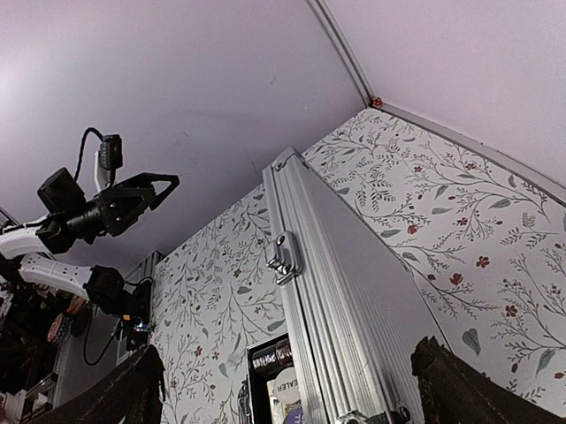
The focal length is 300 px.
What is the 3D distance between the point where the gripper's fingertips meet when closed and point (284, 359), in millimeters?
268

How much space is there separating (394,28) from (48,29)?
2.438 feet

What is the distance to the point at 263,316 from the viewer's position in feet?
1.464

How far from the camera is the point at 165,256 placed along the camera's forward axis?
0.837 meters

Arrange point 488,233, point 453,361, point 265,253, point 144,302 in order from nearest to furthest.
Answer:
point 453,361, point 488,233, point 265,253, point 144,302

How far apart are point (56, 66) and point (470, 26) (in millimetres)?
809

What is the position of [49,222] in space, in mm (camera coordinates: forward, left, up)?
(433, 427, -22)

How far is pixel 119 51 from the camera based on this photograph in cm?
54.1

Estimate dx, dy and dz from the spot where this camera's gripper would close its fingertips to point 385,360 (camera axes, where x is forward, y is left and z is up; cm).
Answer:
(-0.1, -3.4, 0.0)

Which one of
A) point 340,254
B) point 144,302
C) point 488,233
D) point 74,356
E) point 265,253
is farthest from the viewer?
point 74,356

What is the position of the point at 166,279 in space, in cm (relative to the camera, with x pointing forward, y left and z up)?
(68.3, 28.6, -16.8)

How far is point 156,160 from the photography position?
69.9cm

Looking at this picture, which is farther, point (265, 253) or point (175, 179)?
point (265, 253)

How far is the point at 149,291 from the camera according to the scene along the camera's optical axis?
679mm

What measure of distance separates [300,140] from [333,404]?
741mm

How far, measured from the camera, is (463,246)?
337mm

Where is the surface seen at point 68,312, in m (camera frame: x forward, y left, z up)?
(0.848, 0.773, -0.366)

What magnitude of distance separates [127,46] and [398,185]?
629 millimetres

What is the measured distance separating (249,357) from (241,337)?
8.3 cm

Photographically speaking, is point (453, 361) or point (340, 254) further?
point (340, 254)

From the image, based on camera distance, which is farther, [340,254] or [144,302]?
[144,302]

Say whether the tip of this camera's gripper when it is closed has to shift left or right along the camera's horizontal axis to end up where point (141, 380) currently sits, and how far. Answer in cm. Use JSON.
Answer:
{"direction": "left", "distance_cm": 4.6}

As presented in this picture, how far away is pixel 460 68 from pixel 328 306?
0.437m

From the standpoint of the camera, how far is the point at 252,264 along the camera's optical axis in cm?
54.8

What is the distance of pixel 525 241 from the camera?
0.285m

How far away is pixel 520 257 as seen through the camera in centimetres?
27.8

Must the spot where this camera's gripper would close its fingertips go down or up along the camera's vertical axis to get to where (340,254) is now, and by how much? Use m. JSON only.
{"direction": "up", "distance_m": 0.032}
